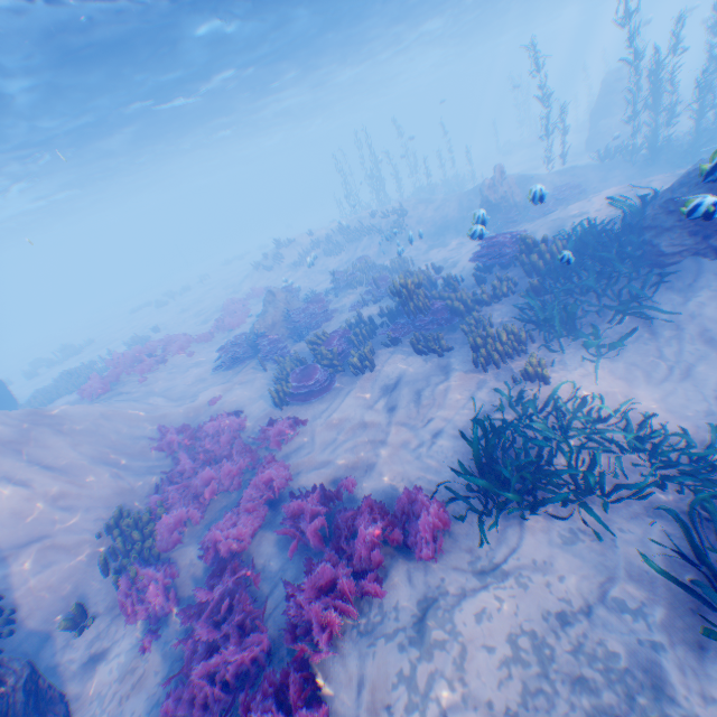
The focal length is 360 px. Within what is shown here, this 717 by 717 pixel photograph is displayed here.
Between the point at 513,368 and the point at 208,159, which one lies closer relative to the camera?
the point at 513,368

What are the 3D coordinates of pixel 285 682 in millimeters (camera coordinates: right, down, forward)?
(-903, 3990, 4410)

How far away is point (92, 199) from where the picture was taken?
44594 mm

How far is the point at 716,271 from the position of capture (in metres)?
7.81

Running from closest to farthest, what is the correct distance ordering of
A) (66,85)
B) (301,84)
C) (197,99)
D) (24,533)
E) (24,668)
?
(24,668) < (24,533) < (66,85) < (197,99) < (301,84)

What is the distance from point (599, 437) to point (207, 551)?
315 inches

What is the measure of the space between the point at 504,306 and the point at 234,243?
238 feet

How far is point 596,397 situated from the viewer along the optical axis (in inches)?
264

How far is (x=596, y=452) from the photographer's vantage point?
5918 millimetres

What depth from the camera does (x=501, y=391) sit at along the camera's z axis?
791 centimetres

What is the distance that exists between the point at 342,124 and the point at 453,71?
78.6 ft

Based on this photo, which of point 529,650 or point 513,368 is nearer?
point 529,650

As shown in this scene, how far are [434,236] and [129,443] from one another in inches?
728

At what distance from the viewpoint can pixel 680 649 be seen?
3.77m

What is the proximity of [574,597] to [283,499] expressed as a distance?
18.6 feet

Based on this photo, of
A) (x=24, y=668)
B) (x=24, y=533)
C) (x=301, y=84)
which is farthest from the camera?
(x=301, y=84)

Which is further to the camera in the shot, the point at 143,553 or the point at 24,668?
the point at 143,553

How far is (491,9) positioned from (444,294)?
125ft

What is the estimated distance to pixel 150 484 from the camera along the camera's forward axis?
9539 millimetres

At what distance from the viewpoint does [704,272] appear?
7.91m

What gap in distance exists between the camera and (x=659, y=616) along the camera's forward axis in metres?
4.07

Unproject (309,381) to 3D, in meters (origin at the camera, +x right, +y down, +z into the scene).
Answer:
(-1.53, 0.72, 11.26)

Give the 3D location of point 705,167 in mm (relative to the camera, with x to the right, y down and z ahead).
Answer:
(5425, -2989, 5609)
